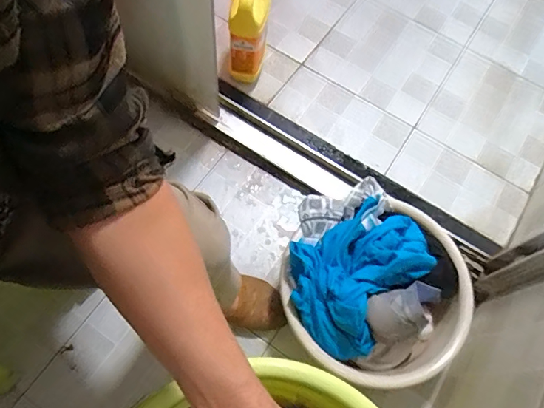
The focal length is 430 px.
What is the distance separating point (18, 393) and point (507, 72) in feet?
4.025

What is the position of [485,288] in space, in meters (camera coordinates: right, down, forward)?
(0.396, 0.157, 0.789)

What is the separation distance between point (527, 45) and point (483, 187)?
1.453 feet

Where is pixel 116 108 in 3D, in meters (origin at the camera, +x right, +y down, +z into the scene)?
(-0.101, -0.062, 0.276)

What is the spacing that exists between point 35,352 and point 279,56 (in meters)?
0.802

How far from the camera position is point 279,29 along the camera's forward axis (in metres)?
1.030

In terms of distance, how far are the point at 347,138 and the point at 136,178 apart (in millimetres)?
681

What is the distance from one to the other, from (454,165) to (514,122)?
0.202 meters

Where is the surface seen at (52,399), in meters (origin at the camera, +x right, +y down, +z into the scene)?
(-0.372, 0.331, 0.721)

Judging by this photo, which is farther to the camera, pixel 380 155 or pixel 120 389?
pixel 380 155

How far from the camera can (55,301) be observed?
2.543ft

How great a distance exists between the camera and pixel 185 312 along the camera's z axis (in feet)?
1.045

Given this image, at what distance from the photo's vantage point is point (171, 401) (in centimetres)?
45.2

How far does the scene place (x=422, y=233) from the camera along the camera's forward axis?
74.1cm

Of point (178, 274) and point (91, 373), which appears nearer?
point (178, 274)

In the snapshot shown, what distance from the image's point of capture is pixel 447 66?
104.3cm

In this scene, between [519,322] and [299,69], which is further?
[299,69]

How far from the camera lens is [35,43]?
0.764 ft

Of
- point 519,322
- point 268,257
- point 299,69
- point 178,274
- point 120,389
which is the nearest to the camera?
point 178,274

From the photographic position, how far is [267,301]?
0.783 m

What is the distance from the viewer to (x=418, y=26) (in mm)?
1092

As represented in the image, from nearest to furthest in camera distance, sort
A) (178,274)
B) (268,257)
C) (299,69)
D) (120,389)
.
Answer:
1. (178,274)
2. (120,389)
3. (268,257)
4. (299,69)

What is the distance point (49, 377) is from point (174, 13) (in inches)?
25.96
